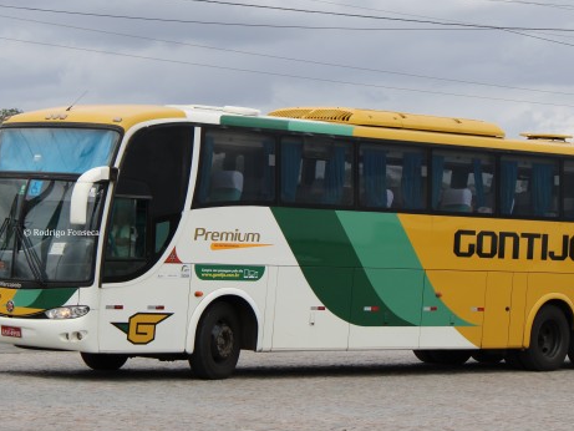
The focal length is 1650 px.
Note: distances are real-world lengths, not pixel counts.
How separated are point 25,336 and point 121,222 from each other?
71.3 inches

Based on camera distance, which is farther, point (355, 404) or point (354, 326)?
point (354, 326)

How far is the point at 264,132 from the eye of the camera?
21.9 metres

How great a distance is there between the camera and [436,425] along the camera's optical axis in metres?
16.5

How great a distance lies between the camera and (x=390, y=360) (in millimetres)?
27644

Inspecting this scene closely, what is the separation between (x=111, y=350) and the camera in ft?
65.9

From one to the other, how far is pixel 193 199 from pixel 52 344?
2.59 metres

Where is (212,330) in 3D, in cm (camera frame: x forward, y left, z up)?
(2122, 96, -148)

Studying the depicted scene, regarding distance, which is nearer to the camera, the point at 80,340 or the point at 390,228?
the point at 80,340

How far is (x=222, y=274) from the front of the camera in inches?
839

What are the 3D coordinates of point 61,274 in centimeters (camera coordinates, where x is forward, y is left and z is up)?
(1999, 273, -72)

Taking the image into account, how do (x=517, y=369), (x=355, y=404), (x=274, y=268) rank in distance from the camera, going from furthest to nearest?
1. (x=517, y=369)
2. (x=274, y=268)
3. (x=355, y=404)

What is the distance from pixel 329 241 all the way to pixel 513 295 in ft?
13.0

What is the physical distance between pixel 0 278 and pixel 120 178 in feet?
6.27

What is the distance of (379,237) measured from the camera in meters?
23.2

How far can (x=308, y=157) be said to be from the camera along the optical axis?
73.5 ft

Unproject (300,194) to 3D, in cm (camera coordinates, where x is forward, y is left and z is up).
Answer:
(2219, -18, 28)

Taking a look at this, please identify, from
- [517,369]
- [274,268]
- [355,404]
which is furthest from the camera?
[517,369]

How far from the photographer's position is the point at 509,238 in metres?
25.1

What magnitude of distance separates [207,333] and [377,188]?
143 inches

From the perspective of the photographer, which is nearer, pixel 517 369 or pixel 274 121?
pixel 274 121

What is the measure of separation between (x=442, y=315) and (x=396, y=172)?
2.31 m

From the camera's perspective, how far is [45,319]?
19887 millimetres
